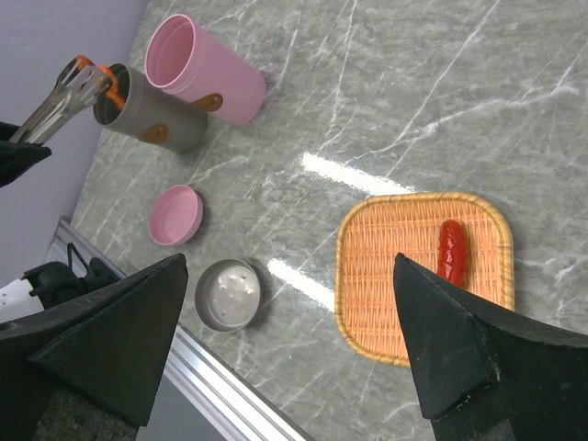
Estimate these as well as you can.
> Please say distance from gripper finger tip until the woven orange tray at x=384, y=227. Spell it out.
Thirty-two centimetres.
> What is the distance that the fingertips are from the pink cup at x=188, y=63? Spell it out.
Forty-two centimetres.
